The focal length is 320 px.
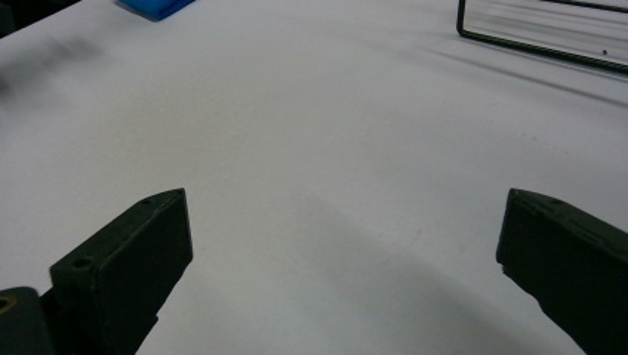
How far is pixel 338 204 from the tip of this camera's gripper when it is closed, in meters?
0.053

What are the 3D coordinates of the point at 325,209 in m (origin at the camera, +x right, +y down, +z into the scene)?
(0.006, 0.016, 0.164)

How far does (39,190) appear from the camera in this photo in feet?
0.738

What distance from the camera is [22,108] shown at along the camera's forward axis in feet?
1.016

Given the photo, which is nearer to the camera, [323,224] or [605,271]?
[605,271]

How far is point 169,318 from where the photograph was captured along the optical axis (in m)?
0.145

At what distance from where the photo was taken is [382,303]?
130mm

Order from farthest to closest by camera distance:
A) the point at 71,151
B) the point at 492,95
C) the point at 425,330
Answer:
the point at 71,151
the point at 492,95
the point at 425,330

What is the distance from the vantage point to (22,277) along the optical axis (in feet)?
0.586

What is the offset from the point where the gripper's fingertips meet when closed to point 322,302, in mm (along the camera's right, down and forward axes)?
(-5, 46, 23)

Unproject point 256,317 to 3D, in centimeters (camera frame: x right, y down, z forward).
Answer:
(-2.4, 6.0, 13.7)

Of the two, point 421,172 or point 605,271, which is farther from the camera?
point 421,172

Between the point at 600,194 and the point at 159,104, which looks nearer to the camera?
the point at 600,194

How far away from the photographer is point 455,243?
0.456 ft

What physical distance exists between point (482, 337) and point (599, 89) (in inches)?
6.05

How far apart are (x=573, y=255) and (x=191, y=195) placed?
0.176 m

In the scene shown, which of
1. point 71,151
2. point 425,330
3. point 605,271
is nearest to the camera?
point 605,271

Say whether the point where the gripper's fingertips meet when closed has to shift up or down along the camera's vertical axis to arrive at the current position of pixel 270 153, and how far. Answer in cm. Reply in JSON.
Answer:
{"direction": "up", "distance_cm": 2.1}

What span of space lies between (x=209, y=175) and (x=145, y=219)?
12.7 cm

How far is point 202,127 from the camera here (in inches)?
8.98

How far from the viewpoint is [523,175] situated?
0.499ft

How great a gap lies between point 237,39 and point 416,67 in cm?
17.4

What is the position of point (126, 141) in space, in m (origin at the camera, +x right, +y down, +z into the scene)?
(-0.139, -0.027, 0.239)

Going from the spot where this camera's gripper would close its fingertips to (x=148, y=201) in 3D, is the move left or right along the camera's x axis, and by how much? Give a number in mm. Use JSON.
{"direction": "left", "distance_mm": 51}

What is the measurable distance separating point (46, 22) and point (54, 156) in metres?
0.352

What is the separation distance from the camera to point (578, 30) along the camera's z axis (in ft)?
0.678

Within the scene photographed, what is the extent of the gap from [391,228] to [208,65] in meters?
0.222
